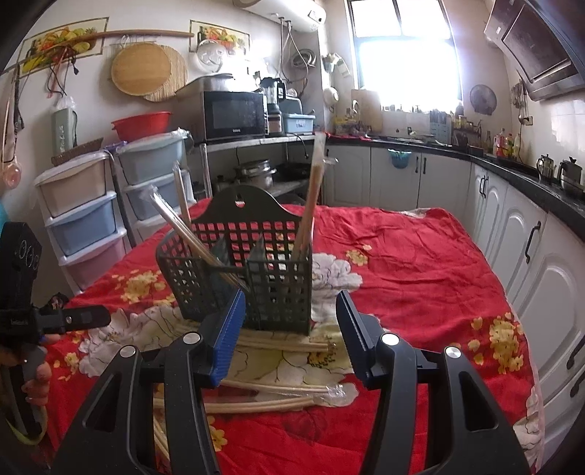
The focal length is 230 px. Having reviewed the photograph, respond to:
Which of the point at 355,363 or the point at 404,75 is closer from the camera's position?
the point at 355,363

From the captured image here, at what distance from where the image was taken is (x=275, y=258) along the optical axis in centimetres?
28.2

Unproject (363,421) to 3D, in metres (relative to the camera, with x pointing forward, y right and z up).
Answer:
(0.141, 0.064, -0.159)

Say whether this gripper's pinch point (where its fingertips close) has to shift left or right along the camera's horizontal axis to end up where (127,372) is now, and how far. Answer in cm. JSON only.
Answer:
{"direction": "left", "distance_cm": 5.6}

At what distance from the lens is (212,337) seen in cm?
7.8

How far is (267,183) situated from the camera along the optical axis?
1.335m

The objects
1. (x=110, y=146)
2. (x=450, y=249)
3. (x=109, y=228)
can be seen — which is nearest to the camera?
(x=450, y=249)

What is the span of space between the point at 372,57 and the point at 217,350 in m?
2.693

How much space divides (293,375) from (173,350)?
0.169 m

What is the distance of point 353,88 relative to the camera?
6.091 ft

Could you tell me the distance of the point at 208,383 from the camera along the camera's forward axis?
0.063 meters

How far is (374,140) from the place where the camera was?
1584 millimetres

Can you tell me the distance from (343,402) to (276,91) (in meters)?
1.565

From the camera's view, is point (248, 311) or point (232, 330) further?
point (248, 311)

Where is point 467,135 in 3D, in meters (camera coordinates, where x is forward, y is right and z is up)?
(1.357, 1.569, 0.931)

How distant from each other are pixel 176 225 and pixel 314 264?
238 millimetres

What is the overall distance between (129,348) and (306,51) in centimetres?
239.1

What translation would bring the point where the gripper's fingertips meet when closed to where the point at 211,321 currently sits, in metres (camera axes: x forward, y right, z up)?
(-0.041, -0.035, 0.001)

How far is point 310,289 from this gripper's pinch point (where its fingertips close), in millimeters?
88

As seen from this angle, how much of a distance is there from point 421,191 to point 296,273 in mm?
1661

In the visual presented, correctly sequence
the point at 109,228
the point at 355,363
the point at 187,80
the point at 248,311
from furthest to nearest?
the point at 187,80 > the point at 109,228 > the point at 248,311 > the point at 355,363

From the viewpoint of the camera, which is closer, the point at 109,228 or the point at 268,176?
the point at 109,228

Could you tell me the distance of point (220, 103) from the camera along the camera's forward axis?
0.907 m

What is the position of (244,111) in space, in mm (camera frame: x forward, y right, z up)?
(1023, -241, 681)

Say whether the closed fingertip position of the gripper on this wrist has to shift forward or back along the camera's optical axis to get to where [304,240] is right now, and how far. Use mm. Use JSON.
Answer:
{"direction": "forward", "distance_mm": 70}

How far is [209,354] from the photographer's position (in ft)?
0.232

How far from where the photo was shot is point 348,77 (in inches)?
71.69
